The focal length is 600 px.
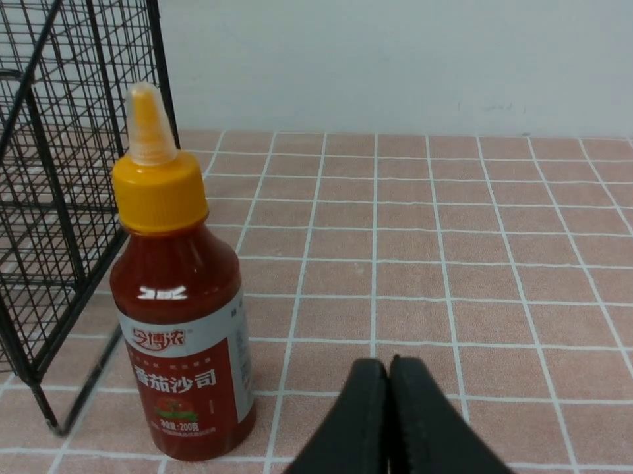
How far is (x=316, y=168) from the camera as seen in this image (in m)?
0.536

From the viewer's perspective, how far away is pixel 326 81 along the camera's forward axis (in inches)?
22.35

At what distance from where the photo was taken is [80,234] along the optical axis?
0.414 meters

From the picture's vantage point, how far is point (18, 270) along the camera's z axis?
41.5 cm

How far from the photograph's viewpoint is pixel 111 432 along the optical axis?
0.996 feet

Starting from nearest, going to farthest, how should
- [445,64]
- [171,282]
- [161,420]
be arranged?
[171,282] → [161,420] → [445,64]

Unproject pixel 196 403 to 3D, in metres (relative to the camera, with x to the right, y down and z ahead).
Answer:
(-0.051, 0.071, 0.259)

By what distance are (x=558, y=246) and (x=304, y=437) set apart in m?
0.240

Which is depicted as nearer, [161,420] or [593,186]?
[161,420]

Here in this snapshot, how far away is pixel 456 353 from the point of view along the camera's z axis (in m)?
0.337

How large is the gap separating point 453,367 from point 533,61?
337 mm

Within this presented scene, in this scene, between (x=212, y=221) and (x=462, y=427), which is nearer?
(x=462, y=427)

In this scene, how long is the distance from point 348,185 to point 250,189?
0.082 metres

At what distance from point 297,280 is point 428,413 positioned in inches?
12.29

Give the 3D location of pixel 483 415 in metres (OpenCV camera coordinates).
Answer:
(0.086, 0.092, 0.300)

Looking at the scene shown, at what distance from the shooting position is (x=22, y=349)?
0.274m

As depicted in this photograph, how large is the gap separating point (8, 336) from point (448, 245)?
280 millimetres

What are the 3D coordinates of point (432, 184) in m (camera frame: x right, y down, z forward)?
(0.099, -0.046, 0.506)

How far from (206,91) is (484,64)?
26.3 centimetres

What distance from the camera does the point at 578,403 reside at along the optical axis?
0.991ft

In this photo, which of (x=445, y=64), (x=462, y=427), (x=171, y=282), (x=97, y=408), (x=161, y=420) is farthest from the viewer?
(x=445, y=64)

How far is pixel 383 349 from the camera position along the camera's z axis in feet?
1.121
